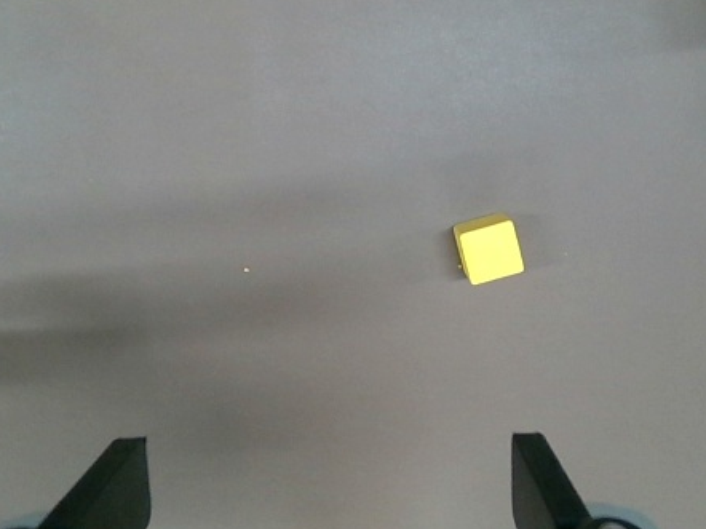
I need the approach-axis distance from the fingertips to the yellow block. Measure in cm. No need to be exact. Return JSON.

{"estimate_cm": 39}

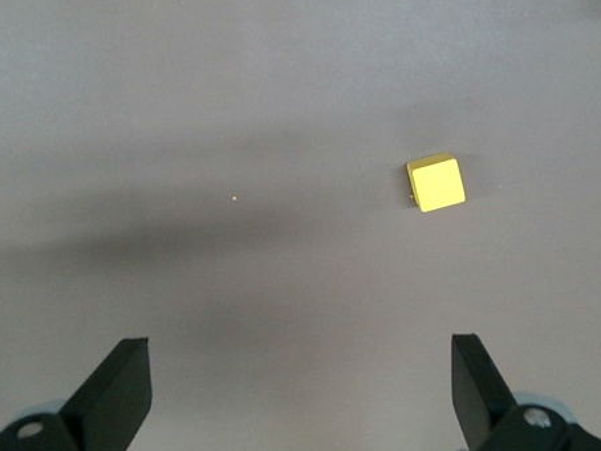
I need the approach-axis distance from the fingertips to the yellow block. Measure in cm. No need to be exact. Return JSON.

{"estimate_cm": 39}

